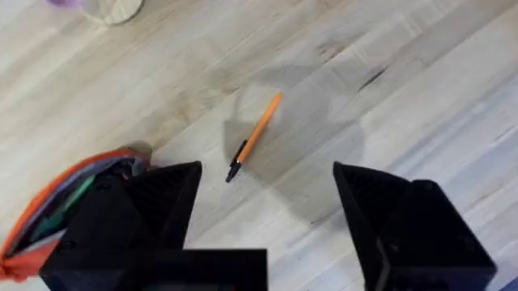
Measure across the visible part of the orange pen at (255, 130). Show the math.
Real size ~ 14.6 cm
Endpoints: (225, 181), (279, 93)
Size in pixels = sqrt((279 - 225)**2 + (181 - 93)**2) = 103 px
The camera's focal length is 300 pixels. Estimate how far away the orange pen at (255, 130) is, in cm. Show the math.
Distance from the camera = focal length * real size / size in pixels = 300 * 14.6 / 103 = 42.5 cm
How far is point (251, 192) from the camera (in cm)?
42.4
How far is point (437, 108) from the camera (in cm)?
41.4
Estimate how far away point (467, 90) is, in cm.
41.3
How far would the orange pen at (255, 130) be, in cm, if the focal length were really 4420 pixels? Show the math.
Distance from the camera = focal length * real size / size in pixels = 4420 * 14.6 / 103 = 626.5 cm
